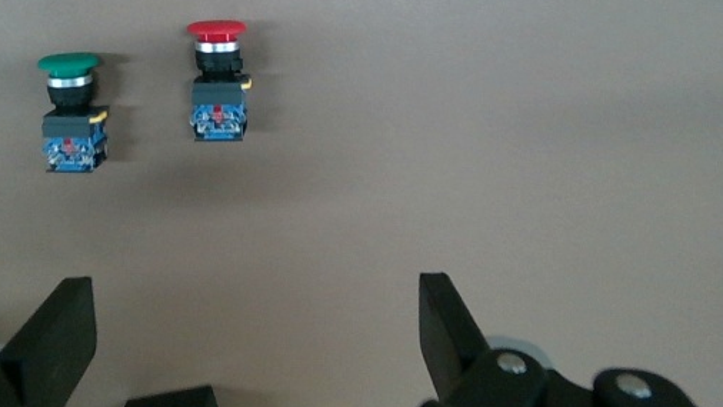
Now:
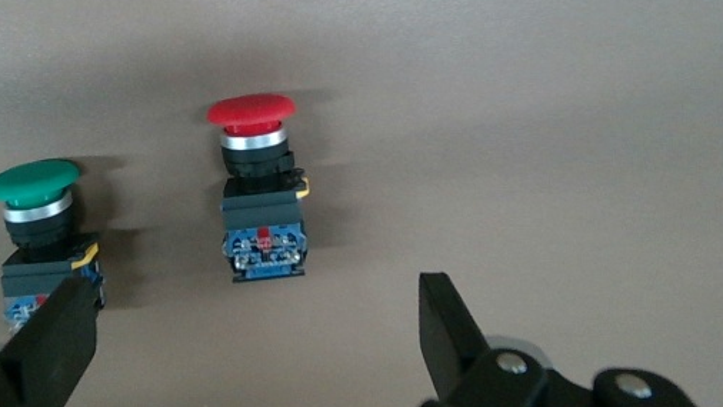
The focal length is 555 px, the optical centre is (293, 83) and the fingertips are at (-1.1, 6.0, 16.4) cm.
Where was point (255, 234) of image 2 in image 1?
[211, 109]
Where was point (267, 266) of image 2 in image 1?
[218, 132]
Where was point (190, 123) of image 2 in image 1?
[176, 36]
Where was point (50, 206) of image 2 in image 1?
[78, 79]
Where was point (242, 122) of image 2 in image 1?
[209, 32]
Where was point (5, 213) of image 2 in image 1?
[48, 80]
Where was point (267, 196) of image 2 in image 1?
[222, 84]
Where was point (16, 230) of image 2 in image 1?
[54, 92]
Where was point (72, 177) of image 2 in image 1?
[94, 63]
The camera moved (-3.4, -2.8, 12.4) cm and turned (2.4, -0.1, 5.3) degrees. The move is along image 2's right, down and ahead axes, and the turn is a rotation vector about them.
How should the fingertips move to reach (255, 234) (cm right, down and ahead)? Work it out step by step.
Same point in image 1: (211, 109)
Lens distortion: small
Without the rotation = (211, 109) rotated by (-2.4, 0.1, -5.3) degrees = (216, 140)
Shift in y = 140 − 234 = -94 px
Pixels from centre = 140 − 83 = 57 px
Depth = (focal length × move down − pixels from centre × move ahead) ÷ shift = (555 × (-2.8) − 57 × 12.4) ÷ (-94) = (-1554 − 706.8) ÷ (-94) = -2260.8 ÷ (-94) = 24.1 cm
Right of the camera = (x − centre x) × depth ÷ focal length = (255 − 293) × 24.1 ÷ 555 = -1.7 cm
Down from the camera = (y − centre y) × depth ÷ focal length = (234 − 83) × 24.1 ÷ 555 = 6.6 cm
From the fingertips = (right, down, depth) − fingertips = (-1.7, 6.6, 24.1) − (-1.1, 6.0, 16.4) = (-0.6, 0.6, 7.7) cm
Is that point where the fingertips would close? no
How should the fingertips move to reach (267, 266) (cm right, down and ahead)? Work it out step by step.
Same point in image 1: (218, 132)
Lens distortion: small
Without the rotation = (218, 132) rotated by (-2.4, 0.1, -5.3) degrees = (225, 162)
Shift in y = 162 − 266 = -104 px
Pixels from centre = 162 − 83 = 79 px
Depth = (focal length × move down − pixels from centre × move ahead) ÷ shift = (555 × (-2.8) − 79 × 12.4) ÷ (-104) = (-1554 − 979.6) ÷ (-104) = -2533.6 ÷ (-104) = 24.4 cm
Right of the camera = (x − centre x) × depth ÷ focal length = (267 − 293) × 24.4 ÷ 555 = -1.1 cm
Down from the camera = (y − centre y) × depth ÷ focal length = (266 − 83) × 24.4 ÷ 555 = 8.0 cm
From the fingertips = (right, down, depth) − fingertips = (-1.1, 8.0, 24.4) − (-1.1, 6.0, 16.4) = (0.0, 2.0, 8.0) cm
Is that point where the fingertips would close? no
